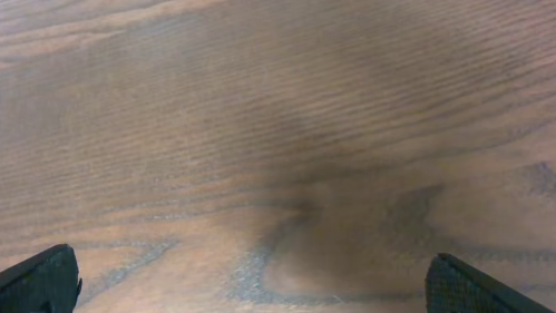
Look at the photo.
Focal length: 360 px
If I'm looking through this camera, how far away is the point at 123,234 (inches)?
About 8.7 inches from the camera.
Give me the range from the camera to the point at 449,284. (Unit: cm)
Somewhere near 8.9 centimetres.
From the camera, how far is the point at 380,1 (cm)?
Depth: 26.1 centimetres.
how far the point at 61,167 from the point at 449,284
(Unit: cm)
Best guess: 25.0 centimetres.
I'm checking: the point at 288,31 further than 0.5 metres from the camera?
no
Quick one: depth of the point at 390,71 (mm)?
Looks like 239 millimetres.
